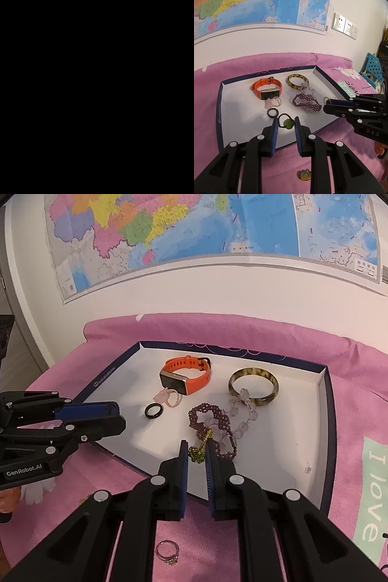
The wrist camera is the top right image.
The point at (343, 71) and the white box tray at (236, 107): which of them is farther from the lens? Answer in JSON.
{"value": "point at (343, 71)"}
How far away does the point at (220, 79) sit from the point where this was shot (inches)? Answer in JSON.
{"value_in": 9.3}
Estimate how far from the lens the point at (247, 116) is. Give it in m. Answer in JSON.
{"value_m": 0.163}
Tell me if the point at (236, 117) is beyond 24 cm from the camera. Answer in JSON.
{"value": false}
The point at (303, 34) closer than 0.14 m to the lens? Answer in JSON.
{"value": false}
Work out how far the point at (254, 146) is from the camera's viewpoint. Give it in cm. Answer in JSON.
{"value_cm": 6.4}
